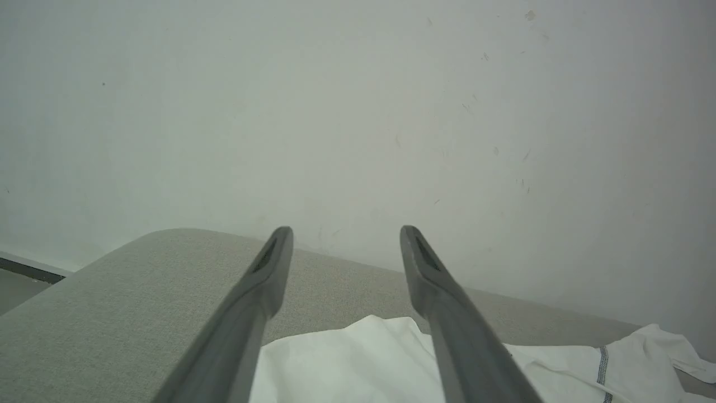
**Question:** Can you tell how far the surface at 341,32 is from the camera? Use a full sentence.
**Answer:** The surface at 341,32 lies at roughly 20.1 inches from the camera.

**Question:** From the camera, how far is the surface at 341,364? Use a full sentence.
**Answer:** The camera is separated from the surface at 341,364 by 10.7 inches.

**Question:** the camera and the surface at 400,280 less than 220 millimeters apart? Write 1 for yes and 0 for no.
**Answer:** 0

